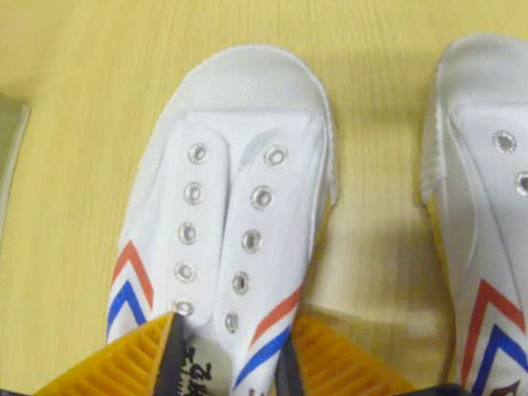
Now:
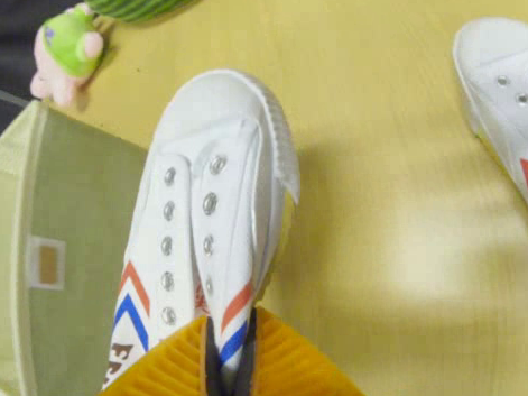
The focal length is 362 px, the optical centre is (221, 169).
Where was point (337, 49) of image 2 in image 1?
[262, 11]
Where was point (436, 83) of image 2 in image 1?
[385, 94]
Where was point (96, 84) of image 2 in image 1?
out of view
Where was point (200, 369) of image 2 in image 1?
on the gripper
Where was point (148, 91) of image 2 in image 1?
[32, 18]
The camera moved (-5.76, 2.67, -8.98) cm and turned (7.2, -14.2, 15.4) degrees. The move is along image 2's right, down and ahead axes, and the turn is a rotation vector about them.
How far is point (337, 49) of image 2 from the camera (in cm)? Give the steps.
In image 1: (262, 11)
Lens distortion: too large to triangulate
Depth ≈ 30.8 cm
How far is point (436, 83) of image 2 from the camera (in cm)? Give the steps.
In image 1: (385, 94)
Lens distortion: too large to triangulate
Depth ≈ 24.1 cm
